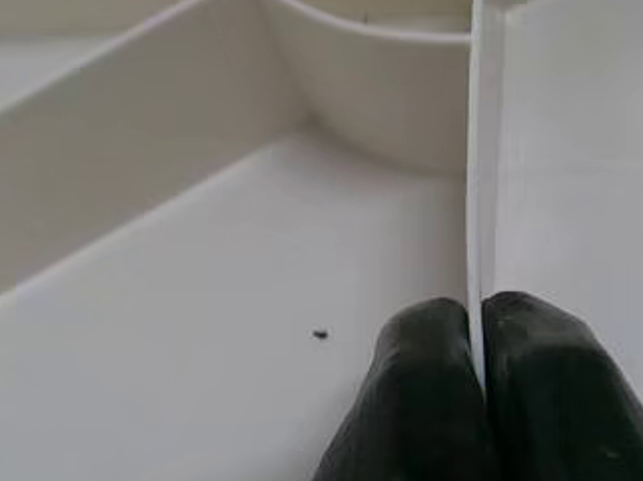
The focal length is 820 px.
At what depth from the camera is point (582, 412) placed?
64 mm

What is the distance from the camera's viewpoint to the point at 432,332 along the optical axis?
0.078 m

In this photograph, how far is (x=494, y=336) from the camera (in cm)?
7.9

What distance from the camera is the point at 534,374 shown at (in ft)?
0.226

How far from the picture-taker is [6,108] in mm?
146

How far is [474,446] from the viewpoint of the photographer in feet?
0.212
